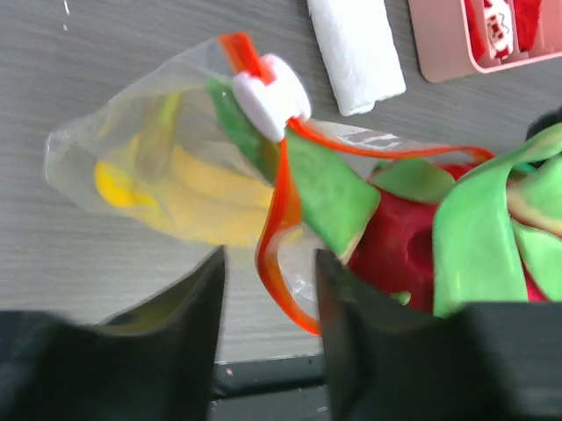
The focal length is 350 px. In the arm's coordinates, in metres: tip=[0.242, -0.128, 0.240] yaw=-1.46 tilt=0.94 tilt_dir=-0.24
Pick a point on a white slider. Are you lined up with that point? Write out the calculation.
White slider: at (284, 91)
Spot straight below the gripper: (179, 226)
Error right in the image ≈ 0.002 m
Error up in the image ≈ 0.069 m
Image right, in the arm's axes = (cos(yaw), sin(yaw)) = (cos(-1.46), sin(-1.46)) = (0.111, -0.994)
Image up, in the arm's axes = (-sin(yaw), cos(yaw)) = (0.994, 0.111)
Move = error right × image right + error up × image up = 0.002 × (0.111, -0.994) + 0.069 × (0.994, 0.111) = (0.069, 0.006) m
Target = tip + move = (0.242, -0.128) + (0.069, 0.006) = (0.311, -0.122) m
Length of the move = √(0.069² + 0.006²) = 0.069 m
Lined up (within 0.02 m)? 0.069 ≥ 0.02, so no
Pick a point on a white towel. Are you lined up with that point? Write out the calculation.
White towel: at (352, 28)
Spot straight below the gripper: (179, 226)
Error right in the image ≈ 0.170 m
Error up in the image ≈ 0.213 m
Image right, in the arm's axes = (cos(yaw), sin(yaw)) = (cos(-1.46), sin(-1.46)) = (0.111, -0.994)
Image up, in the arm's axes = (-sin(yaw), cos(yaw)) = (0.994, 0.111)
Move = error right × image right + error up × image up = 0.170 × (0.111, -0.994) + 0.213 × (0.994, 0.111) = (0.231, -0.145) m
Target = tip + move = (0.242, -0.128) + (0.231, -0.145) = (0.473, -0.273) m
Length of the move = √(0.231² + (-0.145)²) = 0.273 m
Lined up (within 0.02 m)? 0.273 ≥ 0.02, so no
